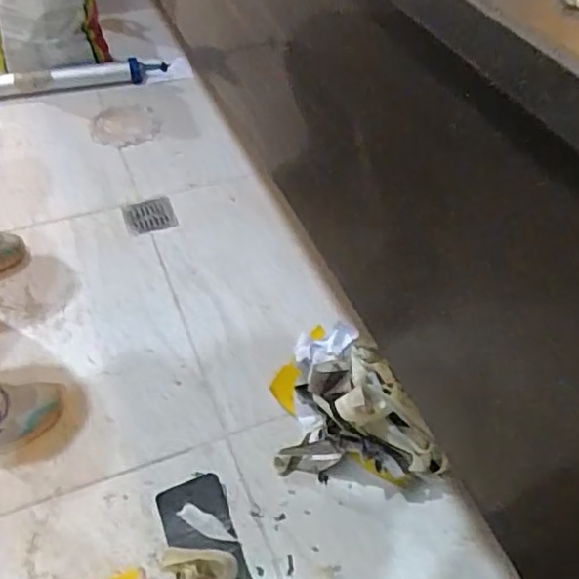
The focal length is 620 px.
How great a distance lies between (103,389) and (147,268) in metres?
0.27

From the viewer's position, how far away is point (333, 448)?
0.90 metres

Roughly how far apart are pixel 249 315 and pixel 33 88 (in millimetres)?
885

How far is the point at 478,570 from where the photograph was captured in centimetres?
85.3

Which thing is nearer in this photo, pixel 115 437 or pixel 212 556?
pixel 212 556

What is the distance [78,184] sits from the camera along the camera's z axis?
4.559ft

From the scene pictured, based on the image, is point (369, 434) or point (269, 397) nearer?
point (369, 434)

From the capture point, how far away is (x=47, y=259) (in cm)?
120.8

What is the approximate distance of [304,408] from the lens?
3.326 feet

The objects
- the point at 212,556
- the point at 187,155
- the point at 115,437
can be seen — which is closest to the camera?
the point at 212,556

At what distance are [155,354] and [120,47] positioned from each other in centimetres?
117.0

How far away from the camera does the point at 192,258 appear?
1.23 m

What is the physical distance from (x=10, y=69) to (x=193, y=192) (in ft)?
2.15

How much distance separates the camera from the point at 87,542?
87.2 cm

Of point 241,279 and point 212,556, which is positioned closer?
point 212,556

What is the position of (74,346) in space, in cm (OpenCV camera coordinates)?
(-37.5, 9.8, 109.0)

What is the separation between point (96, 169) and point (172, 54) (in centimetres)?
47.6

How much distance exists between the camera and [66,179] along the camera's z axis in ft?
4.57

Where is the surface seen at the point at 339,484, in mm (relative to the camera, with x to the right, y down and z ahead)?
(73, 287, 933)

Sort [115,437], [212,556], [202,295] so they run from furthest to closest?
[202,295] > [115,437] > [212,556]

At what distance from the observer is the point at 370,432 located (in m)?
0.88

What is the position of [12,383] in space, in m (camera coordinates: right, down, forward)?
(-0.450, 0.151, 1.016)

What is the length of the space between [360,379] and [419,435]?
114 millimetres
